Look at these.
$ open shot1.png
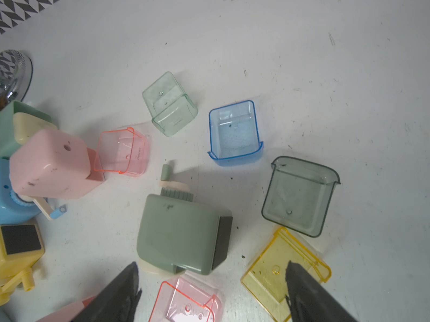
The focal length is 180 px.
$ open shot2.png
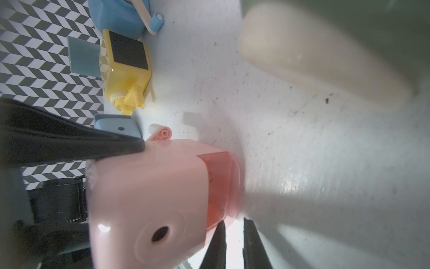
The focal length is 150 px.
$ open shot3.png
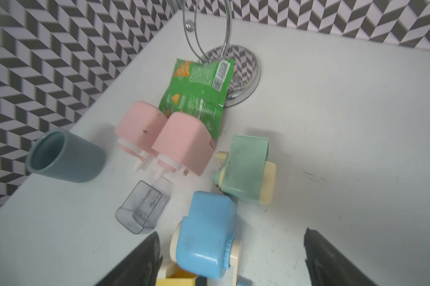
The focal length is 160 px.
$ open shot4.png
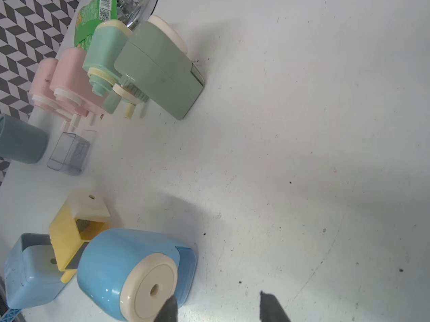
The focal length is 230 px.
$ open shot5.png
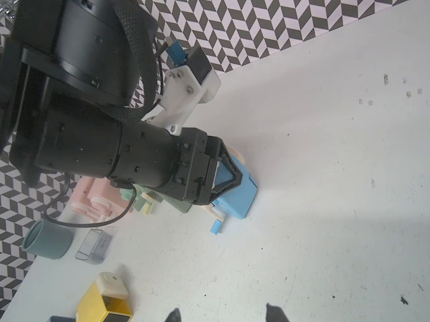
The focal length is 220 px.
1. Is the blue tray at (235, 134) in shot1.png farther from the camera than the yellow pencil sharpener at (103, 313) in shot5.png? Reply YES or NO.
NO
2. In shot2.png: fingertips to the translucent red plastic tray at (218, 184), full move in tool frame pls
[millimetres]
8 mm to the left, 18 mm up, 14 mm forward
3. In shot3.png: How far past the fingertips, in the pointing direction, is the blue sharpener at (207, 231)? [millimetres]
64 mm
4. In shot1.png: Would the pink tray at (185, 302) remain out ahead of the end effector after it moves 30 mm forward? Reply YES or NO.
YES
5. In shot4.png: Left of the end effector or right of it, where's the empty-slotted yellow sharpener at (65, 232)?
left
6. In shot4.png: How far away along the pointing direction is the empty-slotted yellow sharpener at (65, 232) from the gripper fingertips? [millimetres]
141 mm
